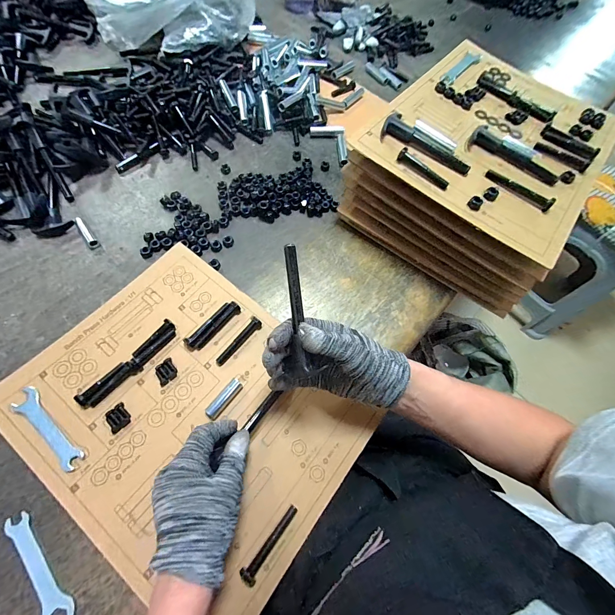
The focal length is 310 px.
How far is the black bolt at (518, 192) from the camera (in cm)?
39.7
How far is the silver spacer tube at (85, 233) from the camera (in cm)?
45.1
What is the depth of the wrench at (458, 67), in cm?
50.4
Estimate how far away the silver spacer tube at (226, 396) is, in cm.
36.9
